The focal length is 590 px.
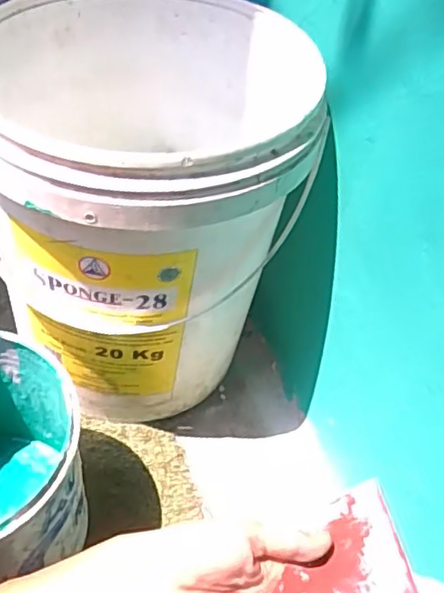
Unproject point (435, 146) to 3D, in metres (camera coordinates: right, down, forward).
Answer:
(0.142, -0.104, 0.420)

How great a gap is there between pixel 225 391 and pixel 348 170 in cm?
31.4

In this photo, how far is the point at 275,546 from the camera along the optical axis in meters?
0.374

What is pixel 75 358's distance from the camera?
22.23 inches

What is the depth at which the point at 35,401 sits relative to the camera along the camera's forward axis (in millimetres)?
551

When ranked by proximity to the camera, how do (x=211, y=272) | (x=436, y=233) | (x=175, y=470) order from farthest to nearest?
(x=175, y=470), (x=211, y=272), (x=436, y=233)

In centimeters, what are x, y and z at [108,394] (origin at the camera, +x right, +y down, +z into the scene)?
(-12.0, 10.0, 60.4)

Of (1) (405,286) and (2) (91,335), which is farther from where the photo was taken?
(2) (91,335)

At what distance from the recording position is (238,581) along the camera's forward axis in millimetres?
366

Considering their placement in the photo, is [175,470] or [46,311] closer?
[46,311]

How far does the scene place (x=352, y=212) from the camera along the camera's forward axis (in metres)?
0.525

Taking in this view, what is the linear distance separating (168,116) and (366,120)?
0.248 meters

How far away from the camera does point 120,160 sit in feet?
1.212

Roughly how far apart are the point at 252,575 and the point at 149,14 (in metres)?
0.514

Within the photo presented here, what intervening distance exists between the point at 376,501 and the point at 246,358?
13.63 inches

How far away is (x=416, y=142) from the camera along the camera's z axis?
434 millimetres

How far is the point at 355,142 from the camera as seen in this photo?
0.496 metres

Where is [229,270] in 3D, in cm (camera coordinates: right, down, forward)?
(0.3, -2.4, 49.5)

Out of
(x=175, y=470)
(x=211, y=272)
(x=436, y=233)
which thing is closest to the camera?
(x=436, y=233)

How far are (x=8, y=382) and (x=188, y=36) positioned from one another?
0.396 meters

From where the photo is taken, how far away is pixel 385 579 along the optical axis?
0.414 metres

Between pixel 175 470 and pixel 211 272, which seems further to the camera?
pixel 175 470

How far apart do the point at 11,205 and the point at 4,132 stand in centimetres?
7.5
